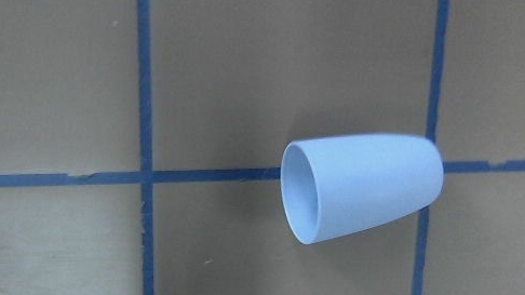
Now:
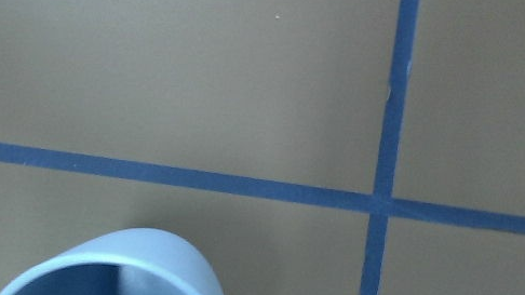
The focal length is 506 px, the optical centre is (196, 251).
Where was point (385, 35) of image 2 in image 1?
out of view
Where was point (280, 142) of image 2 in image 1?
out of view
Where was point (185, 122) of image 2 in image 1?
out of view
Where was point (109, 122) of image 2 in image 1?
out of view
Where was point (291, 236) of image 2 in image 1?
out of view
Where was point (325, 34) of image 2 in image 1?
out of view
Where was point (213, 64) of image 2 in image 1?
out of view
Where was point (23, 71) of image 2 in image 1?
out of view
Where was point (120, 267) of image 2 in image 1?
out of view
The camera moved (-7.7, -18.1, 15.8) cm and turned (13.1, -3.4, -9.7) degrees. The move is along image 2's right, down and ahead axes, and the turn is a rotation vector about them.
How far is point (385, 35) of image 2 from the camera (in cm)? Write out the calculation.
Match in image 1: out of view, so can't triangulate
Estimated depth ≈ 26.0 cm
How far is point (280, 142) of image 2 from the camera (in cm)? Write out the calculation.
Match in image 1: out of view, so can't triangulate
Estimated depth ≈ 26.1 cm
